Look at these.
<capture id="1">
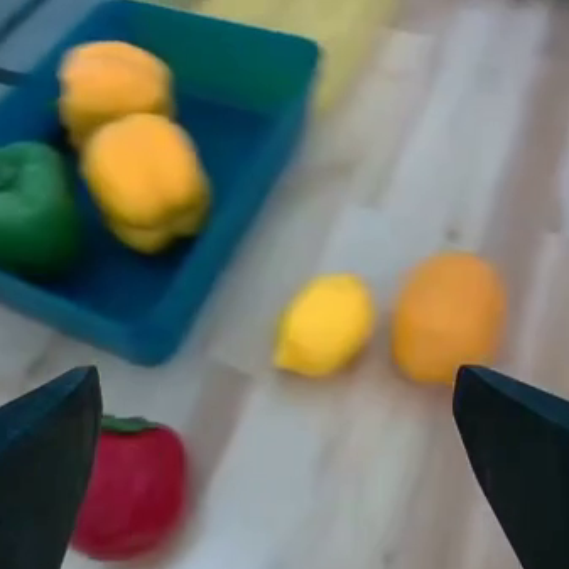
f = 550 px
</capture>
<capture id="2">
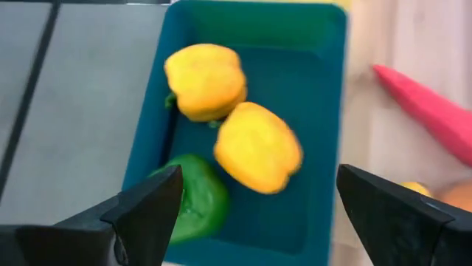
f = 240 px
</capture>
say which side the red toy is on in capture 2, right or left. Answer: right
